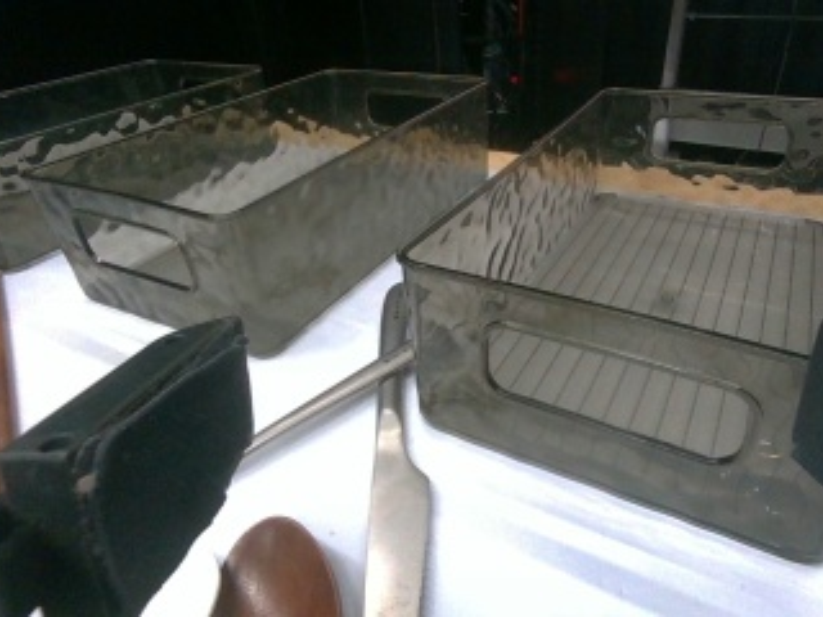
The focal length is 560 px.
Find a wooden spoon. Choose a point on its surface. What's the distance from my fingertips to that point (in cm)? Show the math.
Where the fingertips would meet: at (508, 340), depth: about 11.2 cm
Wooden spoon: at (279, 584), depth: about 15.9 cm
Ahead = object depth - fingertip depth = 15.9 - 11.2 = 4.7 cm
Right of the fingertips: about -6.2 cm
Down from the fingertips: about 7.3 cm
Total distance = sqrt(ahead^2 + right^2 + down^2) = sqrt(4.7^2 + (-6.2)^2 + 7.3^2) = 10.7 cm
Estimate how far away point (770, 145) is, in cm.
150.3
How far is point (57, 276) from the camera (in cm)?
35.5
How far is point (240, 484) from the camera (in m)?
0.211
